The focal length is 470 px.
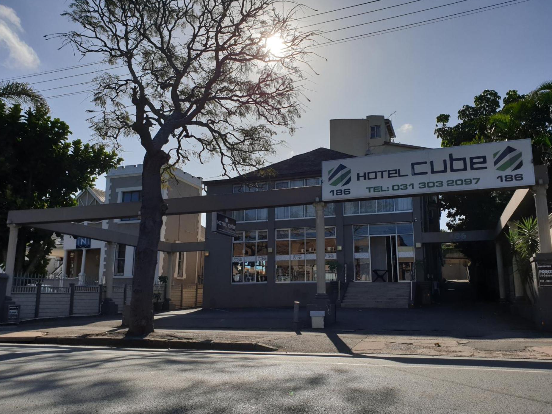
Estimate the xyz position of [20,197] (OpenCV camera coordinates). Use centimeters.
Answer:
(-1123, -43, 2060)

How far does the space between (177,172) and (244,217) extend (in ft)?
26.5

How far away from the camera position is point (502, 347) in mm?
9750

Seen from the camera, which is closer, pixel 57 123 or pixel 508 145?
pixel 508 145

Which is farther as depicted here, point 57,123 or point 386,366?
point 57,123

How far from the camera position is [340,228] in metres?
27.1

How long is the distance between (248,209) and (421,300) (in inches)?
496

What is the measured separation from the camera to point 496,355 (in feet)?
29.2

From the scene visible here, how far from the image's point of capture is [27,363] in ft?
24.0

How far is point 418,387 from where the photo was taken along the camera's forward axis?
5.43 m

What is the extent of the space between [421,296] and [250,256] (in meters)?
10.6

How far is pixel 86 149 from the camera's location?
22.7m

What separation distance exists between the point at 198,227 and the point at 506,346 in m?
29.8

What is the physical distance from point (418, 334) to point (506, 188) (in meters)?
4.72

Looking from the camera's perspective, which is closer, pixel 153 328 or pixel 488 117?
pixel 153 328

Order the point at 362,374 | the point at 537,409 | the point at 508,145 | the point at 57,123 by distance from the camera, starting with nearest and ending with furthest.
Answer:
the point at 537,409 < the point at 362,374 < the point at 508,145 < the point at 57,123

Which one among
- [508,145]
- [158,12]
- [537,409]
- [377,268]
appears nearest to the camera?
[537,409]

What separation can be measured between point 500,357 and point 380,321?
7.17 metres

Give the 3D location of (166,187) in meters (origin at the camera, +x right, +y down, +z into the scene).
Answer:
(-4.52, -0.79, 19.35)

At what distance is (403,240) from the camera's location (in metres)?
26.0

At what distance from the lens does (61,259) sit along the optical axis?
137ft

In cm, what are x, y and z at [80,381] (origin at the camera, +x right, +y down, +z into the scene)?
(-241, 215, 576)

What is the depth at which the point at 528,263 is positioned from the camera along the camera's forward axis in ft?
45.1
